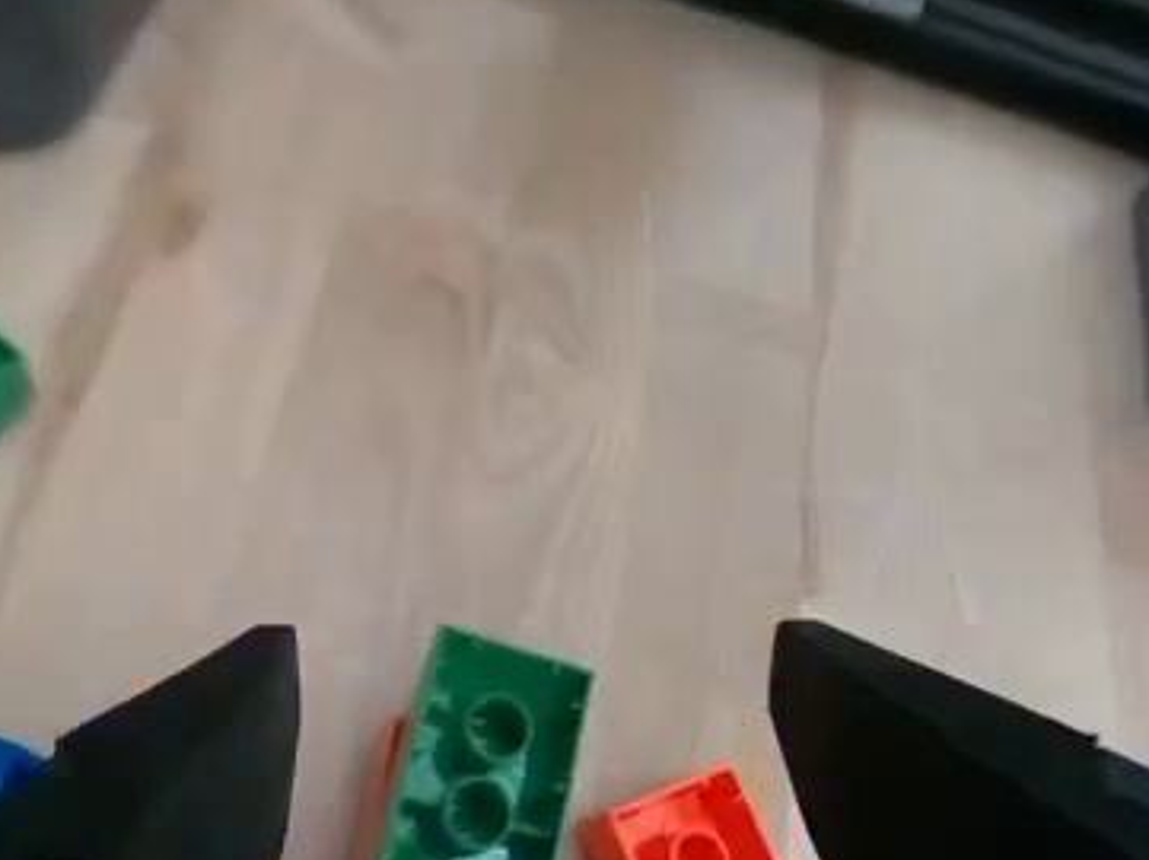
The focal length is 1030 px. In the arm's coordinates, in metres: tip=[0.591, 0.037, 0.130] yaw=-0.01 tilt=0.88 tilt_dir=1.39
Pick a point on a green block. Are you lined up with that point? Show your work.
Green block: pixel (482, 791)
Where the gripper would land if it went straight down: (404, 823)
Gap right in the picture ≈ 0.014 m
Gap up in the picture ≈ 0.005 m
Picture right, in the arm's axes = (cos(yaw), sin(yaw)) = (cos(-0.01), sin(-0.01)) = (1.000, -0.010)
Picture up, in the arm's axes = (-sin(yaw), cos(yaw)) = (0.010, 1.000)
Move = gap right * picture right + gap up * picture up = 0.014 * (1.000, -0.010) + 0.005 * (0.010, 1.000) = (0.014, 0.005) m
Goal = tip + move = (0.591, 0.037) + (0.014, 0.005) = (0.605, 0.042) m
Length of the move = sqrt(0.014^2 + 0.005^2) = 0.015 m
Lined up (within 0.02 m)? 0.015 < 0.02, so yes
